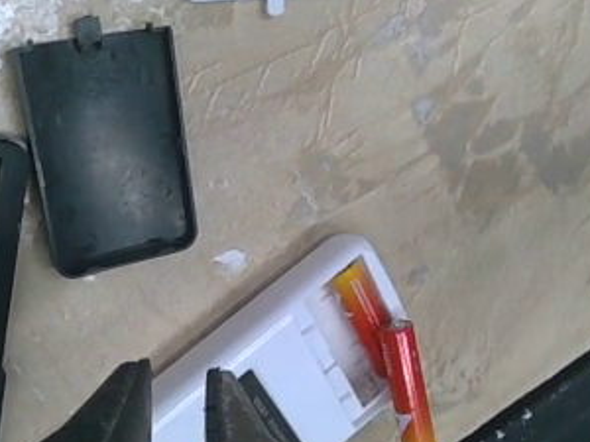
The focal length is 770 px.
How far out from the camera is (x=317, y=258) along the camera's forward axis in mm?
218

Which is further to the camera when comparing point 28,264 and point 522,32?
point 522,32

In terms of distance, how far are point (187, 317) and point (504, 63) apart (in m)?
0.130

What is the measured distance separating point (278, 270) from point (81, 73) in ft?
0.266

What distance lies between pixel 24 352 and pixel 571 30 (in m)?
0.203

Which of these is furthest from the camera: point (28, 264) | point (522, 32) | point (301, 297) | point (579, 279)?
point (579, 279)

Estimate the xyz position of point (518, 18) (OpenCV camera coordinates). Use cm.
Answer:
(7.0, -6.4, 25.3)

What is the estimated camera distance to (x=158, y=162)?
0.191 meters

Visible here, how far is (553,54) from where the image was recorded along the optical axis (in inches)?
10.44

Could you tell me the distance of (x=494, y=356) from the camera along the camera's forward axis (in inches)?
11.13

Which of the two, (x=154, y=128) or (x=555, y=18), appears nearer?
(x=154, y=128)

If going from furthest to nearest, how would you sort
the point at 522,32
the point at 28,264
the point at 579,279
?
the point at 579,279, the point at 522,32, the point at 28,264

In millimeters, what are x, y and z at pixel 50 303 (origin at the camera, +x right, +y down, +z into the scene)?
(-62, 21, 189)

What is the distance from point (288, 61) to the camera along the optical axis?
0.695 ft

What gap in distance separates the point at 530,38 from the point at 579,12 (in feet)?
0.077

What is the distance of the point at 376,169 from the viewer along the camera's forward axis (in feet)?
0.773

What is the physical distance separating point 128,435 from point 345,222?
136mm

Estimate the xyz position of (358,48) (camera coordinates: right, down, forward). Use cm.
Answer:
(1.8, -4.9, 22.3)

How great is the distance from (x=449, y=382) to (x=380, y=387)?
45 mm

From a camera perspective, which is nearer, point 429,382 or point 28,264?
point 28,264

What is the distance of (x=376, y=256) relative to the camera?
8.91 inches

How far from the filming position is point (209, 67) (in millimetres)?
200

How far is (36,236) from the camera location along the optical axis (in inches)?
7.24
